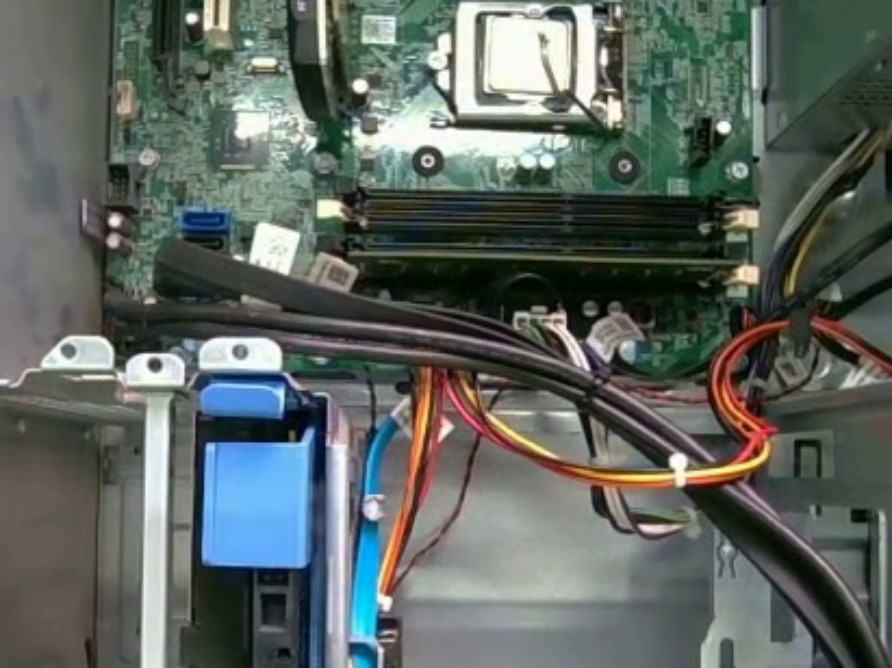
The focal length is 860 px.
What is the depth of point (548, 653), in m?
0.337
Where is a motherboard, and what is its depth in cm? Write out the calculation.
Pixel: (491, 118)
Opposite edges: (111, 147), (752, 147)
Apparent size = 752 - 111 = 641 px
True size: about 24.6 cm
Distance = focal length * true size / apparent size = 860 * 24.6 / 641 = 33.0 cm
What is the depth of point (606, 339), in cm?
31.4
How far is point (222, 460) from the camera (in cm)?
18.1
